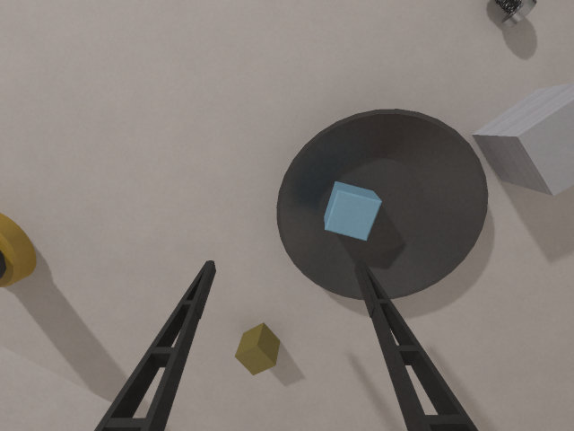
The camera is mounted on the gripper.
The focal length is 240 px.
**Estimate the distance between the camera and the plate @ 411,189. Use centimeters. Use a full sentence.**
Relative to the camera, the plate @ 411,189 sits at a depth of 19 cm.

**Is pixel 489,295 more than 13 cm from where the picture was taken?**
yes

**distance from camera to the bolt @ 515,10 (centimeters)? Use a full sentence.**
From where the picture was taken, the bolt @ 515,10 is about 15 cm away.

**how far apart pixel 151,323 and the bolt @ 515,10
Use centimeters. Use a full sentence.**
Taking depth into account, pixel 151,323 and the bolt @ 515,10 are 42 cm apart.

